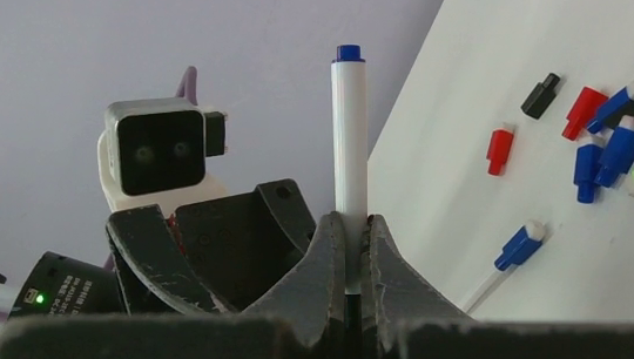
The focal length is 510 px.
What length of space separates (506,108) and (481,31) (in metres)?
0.137

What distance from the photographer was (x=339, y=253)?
0.111 meters

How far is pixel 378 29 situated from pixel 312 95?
0.432ft

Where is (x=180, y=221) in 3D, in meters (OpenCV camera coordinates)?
(-0.062, 0.019, 0.239)

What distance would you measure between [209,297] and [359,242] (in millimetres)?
88

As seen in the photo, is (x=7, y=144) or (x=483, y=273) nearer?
(x=483, y=273)

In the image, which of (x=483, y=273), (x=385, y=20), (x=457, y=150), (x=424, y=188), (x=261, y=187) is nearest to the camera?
(x=261, y=187)

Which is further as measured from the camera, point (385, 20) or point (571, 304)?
point (385, 20)

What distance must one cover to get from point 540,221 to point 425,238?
6.41 inches

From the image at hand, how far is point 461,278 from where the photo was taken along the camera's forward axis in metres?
0.382

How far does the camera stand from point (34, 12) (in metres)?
0.669

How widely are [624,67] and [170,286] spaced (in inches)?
10.89

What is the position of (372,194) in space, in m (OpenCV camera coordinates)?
(0.075, 0.019, 0.665)

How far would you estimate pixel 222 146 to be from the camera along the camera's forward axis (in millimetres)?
274

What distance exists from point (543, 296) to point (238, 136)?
21.15 inches

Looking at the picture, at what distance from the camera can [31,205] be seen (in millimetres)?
767

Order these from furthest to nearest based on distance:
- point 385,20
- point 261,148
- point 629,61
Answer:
point 261,148
point 385,20
point 629,61

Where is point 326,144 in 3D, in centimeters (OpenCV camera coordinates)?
(1.7, -5.2, 76.2)

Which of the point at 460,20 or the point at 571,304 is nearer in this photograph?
the point at 571,304

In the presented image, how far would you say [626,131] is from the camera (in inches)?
10.01

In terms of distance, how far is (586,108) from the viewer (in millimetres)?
294

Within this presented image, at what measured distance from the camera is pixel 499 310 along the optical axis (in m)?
0.326

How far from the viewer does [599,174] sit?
26.4 cm
